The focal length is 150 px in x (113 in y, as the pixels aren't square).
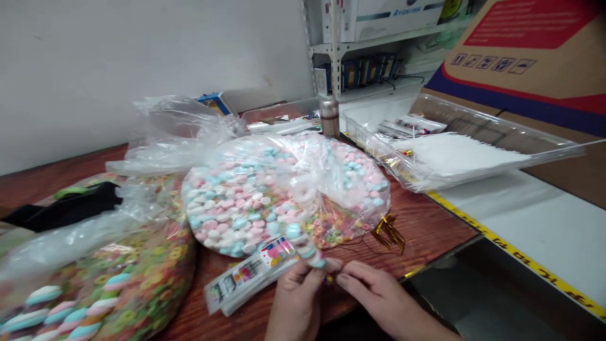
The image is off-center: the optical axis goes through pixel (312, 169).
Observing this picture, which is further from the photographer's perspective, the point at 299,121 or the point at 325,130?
the point at 299,121

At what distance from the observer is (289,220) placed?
1.196 feet

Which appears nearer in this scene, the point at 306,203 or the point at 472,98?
the point at 306,203

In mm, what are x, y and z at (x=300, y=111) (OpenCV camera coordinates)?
(-70, -450, 865)

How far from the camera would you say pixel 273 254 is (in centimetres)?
28.9

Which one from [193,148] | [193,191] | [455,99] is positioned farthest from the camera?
[455,99]

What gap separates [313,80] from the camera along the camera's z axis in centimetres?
96.3

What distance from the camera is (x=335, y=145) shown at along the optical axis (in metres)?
0.47

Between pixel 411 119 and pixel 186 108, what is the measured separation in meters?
0.77

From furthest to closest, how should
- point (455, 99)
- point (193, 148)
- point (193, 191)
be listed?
point (455, 99) → point (193, 148) → point (193, 191)

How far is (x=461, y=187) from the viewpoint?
37.7 centimetres

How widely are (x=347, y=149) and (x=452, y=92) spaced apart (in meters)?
0.39

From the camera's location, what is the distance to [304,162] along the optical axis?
0.41 meters

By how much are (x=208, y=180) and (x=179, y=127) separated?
1.198ft

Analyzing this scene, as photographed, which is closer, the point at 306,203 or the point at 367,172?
the point at 306,203

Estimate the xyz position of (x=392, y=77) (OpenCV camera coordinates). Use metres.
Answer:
(0.540, -0.825, 0.996)

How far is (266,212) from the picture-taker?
362 millimetres

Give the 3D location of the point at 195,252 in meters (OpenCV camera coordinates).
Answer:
(-0.257, 0.242, 0.328)

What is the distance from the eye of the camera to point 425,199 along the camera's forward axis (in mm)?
369

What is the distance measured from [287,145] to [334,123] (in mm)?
203

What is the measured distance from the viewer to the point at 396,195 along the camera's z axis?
0.39 meters

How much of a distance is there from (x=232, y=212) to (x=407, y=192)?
435mm

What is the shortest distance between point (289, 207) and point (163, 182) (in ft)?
1.09
